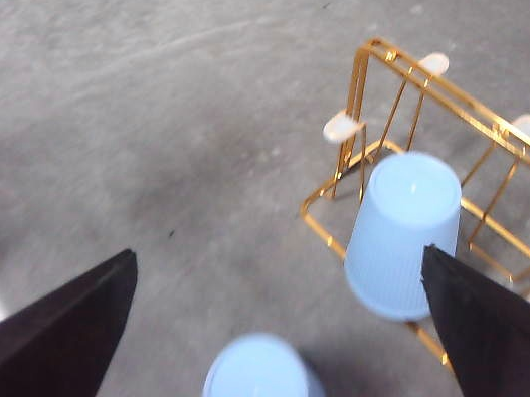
**Question:** Determine the axial distance between the fingertips and the cup @ <408, 211>.
**Answer:** Roughly 142 millimetres

**Question:** sideways move needed to align with the cup @ <408, 211>?
**Answer:** Right by 79 millimetres

